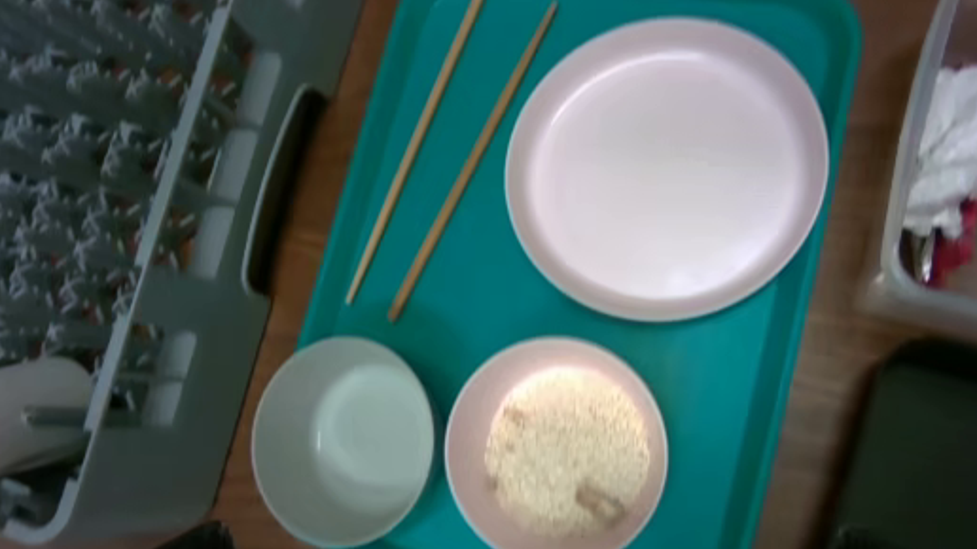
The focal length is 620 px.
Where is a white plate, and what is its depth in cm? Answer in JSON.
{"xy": [669, 156], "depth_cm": 37.5}
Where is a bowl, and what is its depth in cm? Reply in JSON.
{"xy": [343, 421], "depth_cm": 40.4}
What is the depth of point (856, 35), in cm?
35.2
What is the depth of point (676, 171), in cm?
37.3
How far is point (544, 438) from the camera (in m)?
0.361
